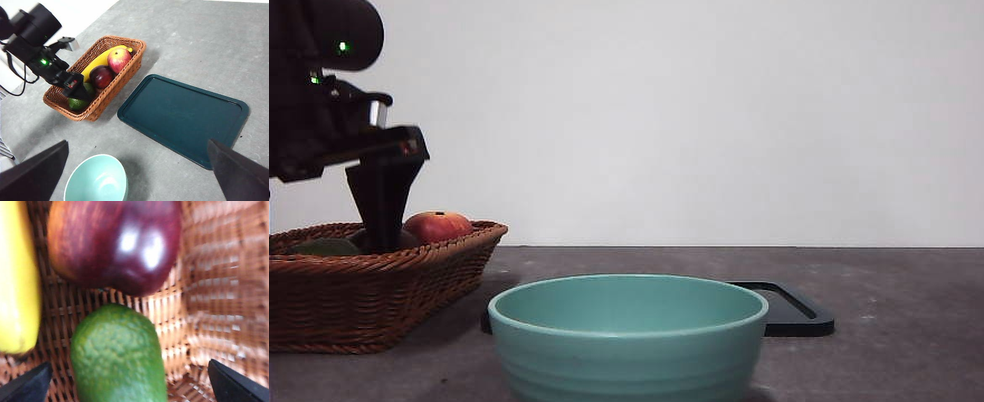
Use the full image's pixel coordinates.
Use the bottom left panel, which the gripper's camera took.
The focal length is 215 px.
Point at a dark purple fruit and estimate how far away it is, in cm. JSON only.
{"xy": [117, 243], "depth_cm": 8.9}
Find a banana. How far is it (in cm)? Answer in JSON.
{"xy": [4, 276], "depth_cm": 10.0}
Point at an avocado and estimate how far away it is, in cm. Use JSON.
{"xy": [117, 366], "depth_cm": 9.9}
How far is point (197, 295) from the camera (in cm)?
14.2
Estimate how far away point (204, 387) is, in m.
0.162
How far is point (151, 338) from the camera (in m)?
0.112
